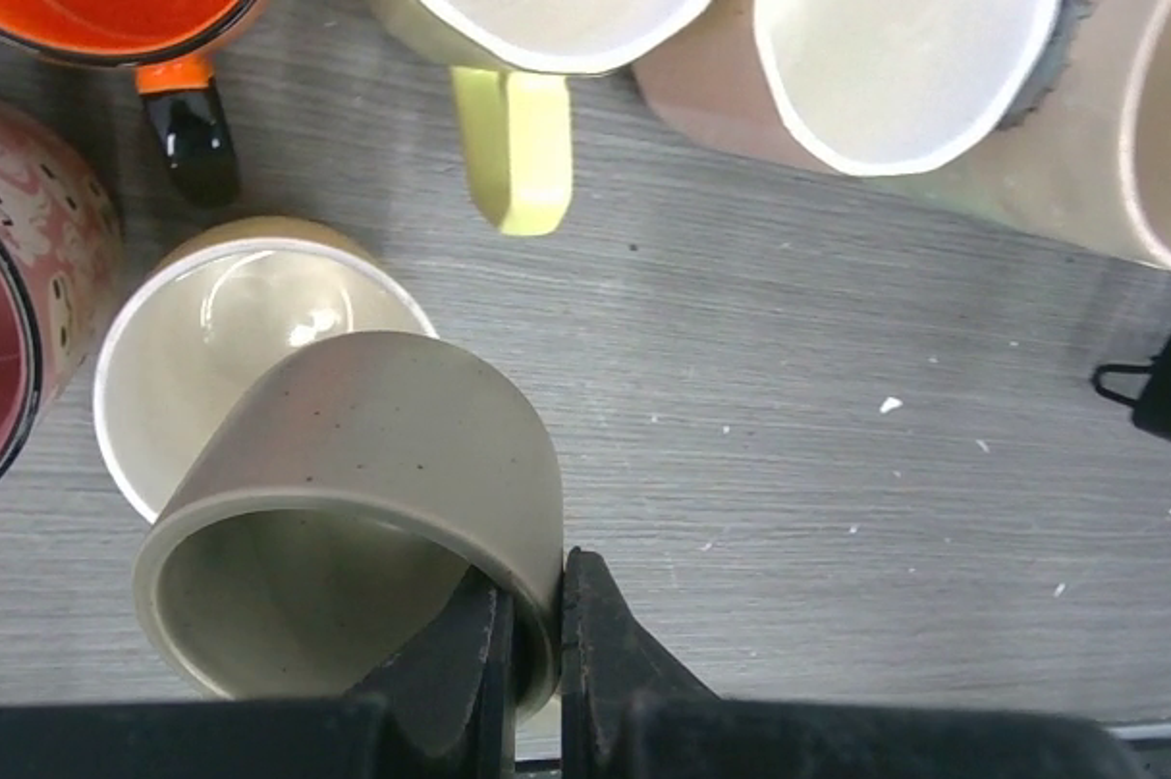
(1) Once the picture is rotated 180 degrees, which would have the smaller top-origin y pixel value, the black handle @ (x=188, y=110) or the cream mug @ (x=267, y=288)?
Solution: The cream mug
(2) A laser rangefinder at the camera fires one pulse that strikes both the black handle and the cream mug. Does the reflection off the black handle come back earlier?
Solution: Yes
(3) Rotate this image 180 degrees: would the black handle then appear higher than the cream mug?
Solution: No
